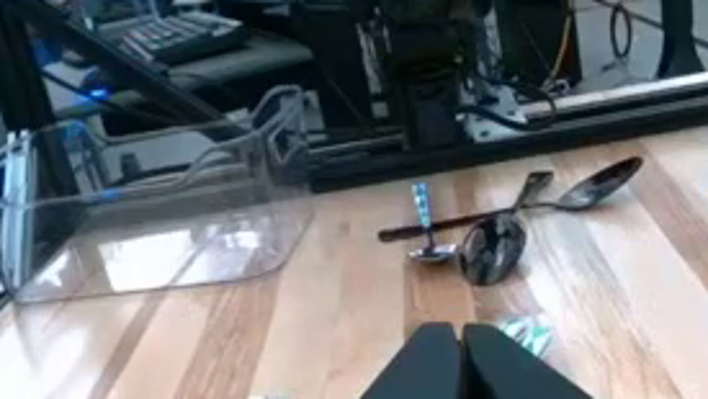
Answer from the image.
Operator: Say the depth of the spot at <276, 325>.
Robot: approximately 48.3 centimetres
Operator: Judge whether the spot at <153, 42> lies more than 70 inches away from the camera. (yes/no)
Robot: no
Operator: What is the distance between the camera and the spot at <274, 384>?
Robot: approximately 42.6 centimetres
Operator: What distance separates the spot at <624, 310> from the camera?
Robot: approximately 42.7 centimetres
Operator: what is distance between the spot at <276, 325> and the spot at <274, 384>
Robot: approximately 6.1 centimetres
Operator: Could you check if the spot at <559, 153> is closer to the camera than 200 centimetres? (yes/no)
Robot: yes
